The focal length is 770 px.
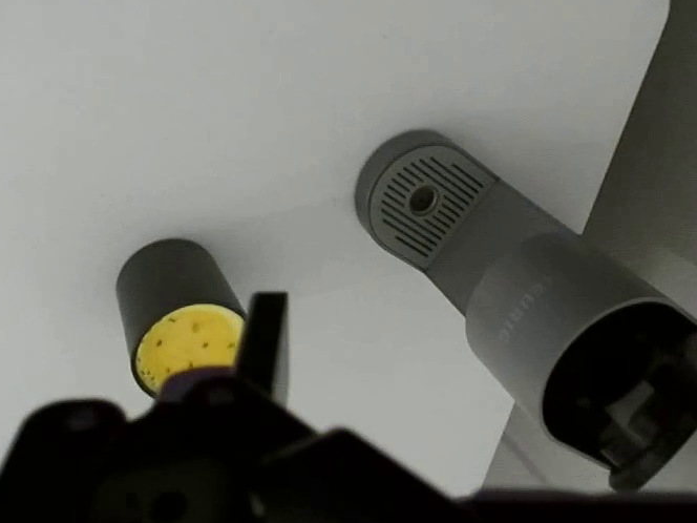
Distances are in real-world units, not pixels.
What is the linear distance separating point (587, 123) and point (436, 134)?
0.166 meters

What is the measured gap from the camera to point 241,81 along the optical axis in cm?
57.6

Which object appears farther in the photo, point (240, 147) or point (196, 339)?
point (240, 147)

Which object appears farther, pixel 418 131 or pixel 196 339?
pixel 418 131

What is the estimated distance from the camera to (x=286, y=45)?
1.890 ft

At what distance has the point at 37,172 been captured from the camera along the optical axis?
0.555 metres

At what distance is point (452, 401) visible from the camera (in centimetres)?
84.4

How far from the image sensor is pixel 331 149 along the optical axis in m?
0.632

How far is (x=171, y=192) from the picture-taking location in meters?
0.599

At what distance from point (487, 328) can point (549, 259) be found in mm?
57

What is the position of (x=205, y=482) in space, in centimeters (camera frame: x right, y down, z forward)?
(-2.1, 3.2, 11.5)

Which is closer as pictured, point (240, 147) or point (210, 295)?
point (210, 295)

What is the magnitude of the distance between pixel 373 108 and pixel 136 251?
222 mm

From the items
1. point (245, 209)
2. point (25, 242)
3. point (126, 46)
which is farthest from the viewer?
point (245, 209)

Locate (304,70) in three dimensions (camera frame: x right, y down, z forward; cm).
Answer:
(-3.4, -14.8, 59.2)

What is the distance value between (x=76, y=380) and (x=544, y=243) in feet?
1.330

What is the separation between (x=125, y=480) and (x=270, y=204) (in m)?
0.536

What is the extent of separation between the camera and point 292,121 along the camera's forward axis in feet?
1.993

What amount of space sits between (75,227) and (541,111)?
0.413 meters

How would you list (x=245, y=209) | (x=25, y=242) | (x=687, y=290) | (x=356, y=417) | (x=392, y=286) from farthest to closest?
(x=687, y=290), (x=356, y=417), (x=392, y=286), (x=245, y=209), (x=25, y=242)

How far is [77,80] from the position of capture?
1.752 ft

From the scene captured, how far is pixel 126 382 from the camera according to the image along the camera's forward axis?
674 mm

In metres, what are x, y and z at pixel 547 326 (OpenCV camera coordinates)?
(0.112, 0.036, 0.435)
